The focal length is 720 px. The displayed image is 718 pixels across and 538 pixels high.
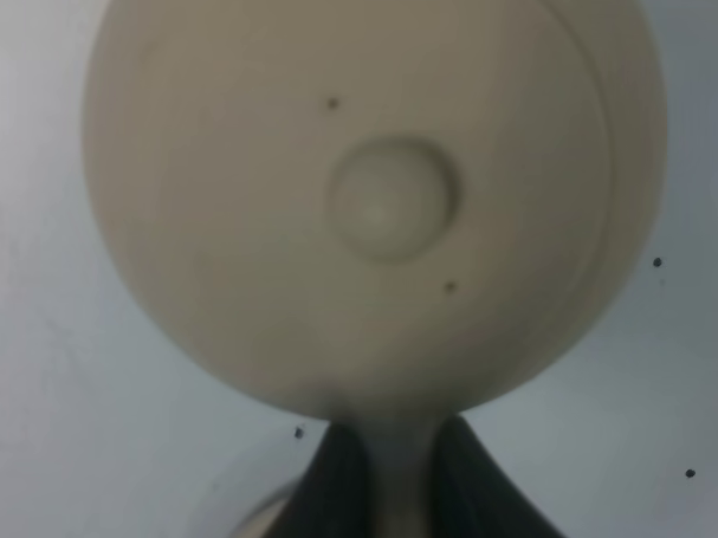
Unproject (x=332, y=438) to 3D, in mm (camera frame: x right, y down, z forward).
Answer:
(-4, 25, 108)

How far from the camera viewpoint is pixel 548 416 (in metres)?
0.257

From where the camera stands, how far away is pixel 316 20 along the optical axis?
0.514 ft

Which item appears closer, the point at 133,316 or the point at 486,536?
the point at 486,536

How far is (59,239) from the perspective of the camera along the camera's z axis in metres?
0.215

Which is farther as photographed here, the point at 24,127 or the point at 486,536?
the point at 24,127

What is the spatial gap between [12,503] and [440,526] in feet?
0.581

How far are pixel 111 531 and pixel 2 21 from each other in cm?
15.7

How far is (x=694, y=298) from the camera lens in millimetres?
251

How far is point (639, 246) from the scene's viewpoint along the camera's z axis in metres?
0.235

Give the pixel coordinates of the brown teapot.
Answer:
(376, 198)

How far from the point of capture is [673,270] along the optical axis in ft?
0.814

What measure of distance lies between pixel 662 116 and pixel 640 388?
9.6 cm

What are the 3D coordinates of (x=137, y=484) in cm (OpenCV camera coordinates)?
(-7.1, 6.9, 23.4)

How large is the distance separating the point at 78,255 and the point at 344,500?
154mm

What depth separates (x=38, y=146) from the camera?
20.8 centimetres

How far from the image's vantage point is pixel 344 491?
9.2cm
